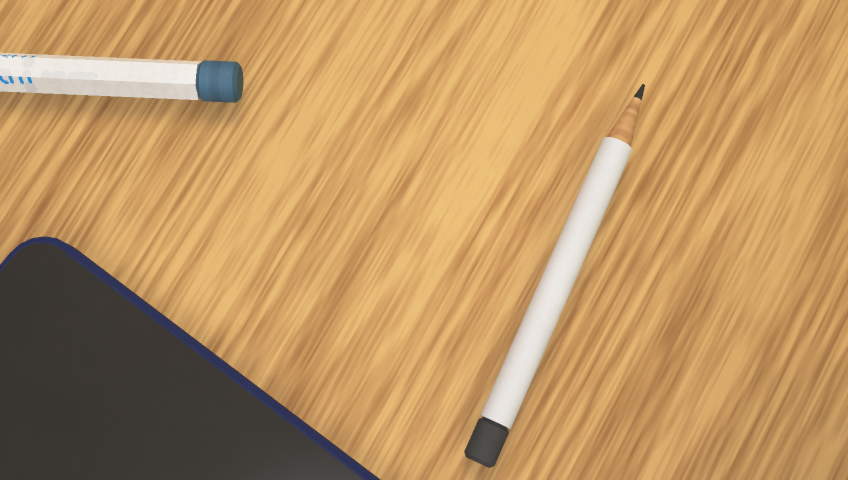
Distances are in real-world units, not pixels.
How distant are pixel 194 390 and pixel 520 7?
13.5cm

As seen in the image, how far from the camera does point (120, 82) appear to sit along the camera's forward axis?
0.260 metres

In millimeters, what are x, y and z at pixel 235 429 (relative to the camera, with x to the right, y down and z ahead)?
(-47, 47, 244)

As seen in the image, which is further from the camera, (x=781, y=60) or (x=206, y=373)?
(x=781, y=60)

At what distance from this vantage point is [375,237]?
0.261 metres

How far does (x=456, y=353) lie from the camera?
25.5 centimetres

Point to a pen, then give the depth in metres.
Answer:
(553, 289), 0.250 metres

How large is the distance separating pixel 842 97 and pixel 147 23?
19.2cm

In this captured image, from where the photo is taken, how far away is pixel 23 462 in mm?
243

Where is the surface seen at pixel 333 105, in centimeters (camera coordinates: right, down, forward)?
(-2.5, -3.7, 26.8)

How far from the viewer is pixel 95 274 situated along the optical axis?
0.826ft

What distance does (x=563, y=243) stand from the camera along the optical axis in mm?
253

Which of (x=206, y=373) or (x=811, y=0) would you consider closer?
(x=206, y=373)

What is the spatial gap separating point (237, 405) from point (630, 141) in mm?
122

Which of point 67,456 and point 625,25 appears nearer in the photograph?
point 67,456

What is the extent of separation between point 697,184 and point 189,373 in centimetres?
14.2

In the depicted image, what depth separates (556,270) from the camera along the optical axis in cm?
25.1

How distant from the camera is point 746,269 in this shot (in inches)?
10.20
